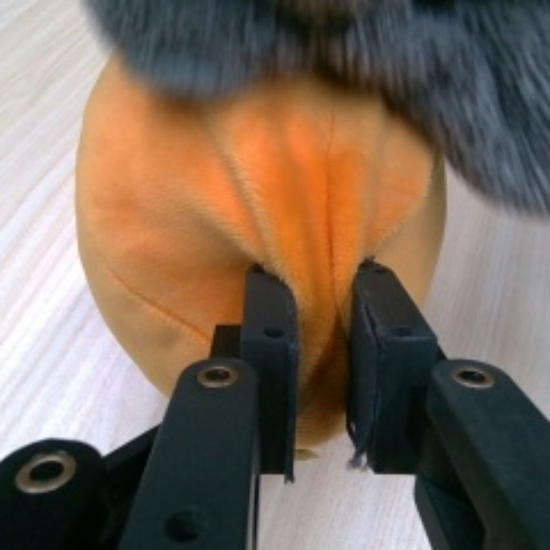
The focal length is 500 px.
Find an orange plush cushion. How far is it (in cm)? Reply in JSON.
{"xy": [280, 177], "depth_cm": 8.7}
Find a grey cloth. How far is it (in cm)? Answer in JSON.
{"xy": [523, 81], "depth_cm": 9.8}
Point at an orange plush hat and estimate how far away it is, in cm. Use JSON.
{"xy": [280, 108], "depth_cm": 8.7}
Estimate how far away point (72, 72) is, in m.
0.31
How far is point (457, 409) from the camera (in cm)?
6.4
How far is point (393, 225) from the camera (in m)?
0.09
